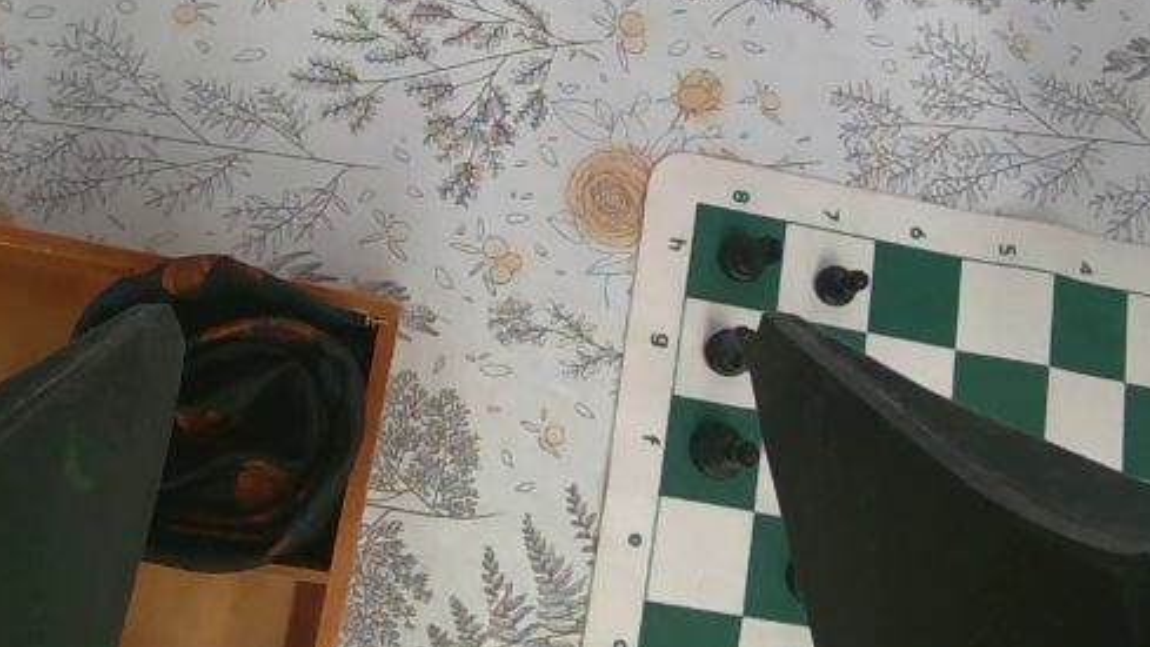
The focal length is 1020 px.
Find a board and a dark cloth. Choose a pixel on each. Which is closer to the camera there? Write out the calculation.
Board: pixel (1078, 332), depth: about 40.1 cm
Dark cloth: pixel (276, 358), depth: about 31.1 cm
Depths: 31.1 < 40.1
Closer: dark cloth
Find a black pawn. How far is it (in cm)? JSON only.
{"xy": [725, 452], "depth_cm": 37.2}
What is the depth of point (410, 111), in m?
0.389
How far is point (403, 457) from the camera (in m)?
0.363
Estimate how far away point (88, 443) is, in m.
0.112
